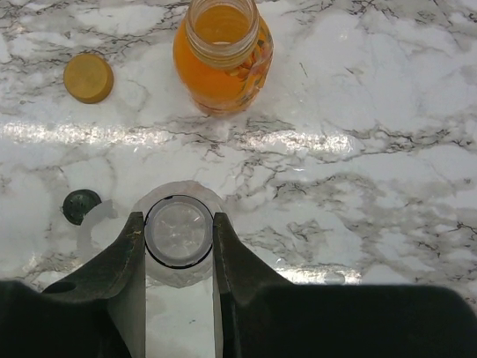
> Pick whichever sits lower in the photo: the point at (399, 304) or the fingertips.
the point at (399, 304)
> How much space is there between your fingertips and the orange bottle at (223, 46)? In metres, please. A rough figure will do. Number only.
0.09
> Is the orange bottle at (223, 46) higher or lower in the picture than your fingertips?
higher
